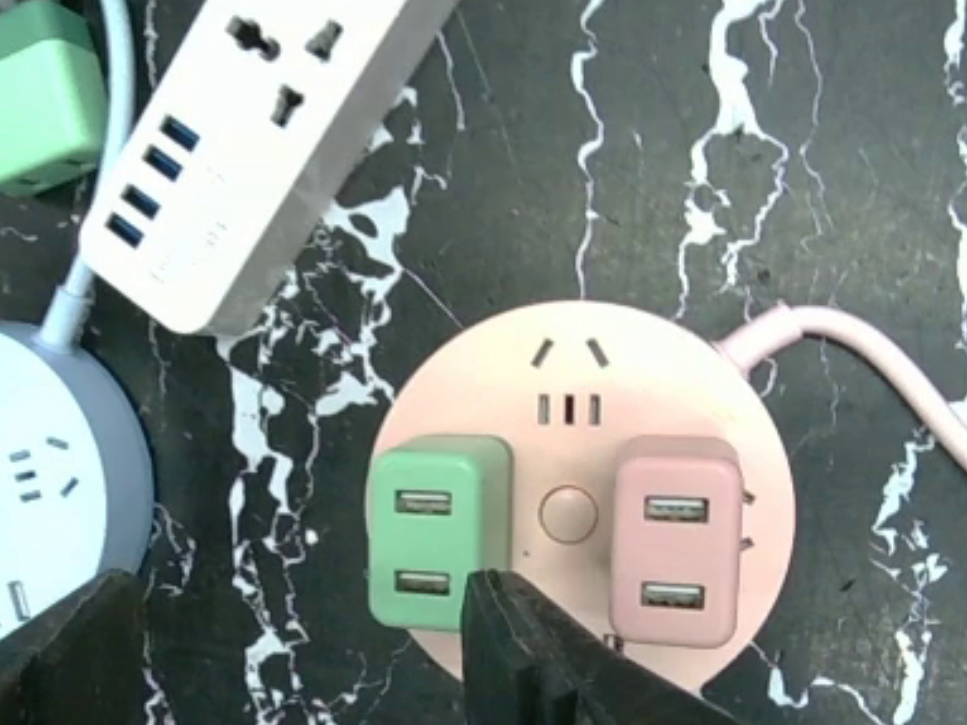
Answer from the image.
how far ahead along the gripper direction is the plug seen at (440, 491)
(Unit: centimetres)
I'd say 5.2 centimetres.
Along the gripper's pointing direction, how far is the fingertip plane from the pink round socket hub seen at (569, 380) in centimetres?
Roughly 9.3 centimetres.
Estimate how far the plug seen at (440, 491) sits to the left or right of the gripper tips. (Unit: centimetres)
From here, 2.7 centimetres right.
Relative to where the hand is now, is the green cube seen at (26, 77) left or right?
Left, that's it.
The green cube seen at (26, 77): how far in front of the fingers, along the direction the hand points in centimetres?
Roughly 19.2 centimetres ahead of the tips.
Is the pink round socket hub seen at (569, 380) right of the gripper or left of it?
Right, no doubt.
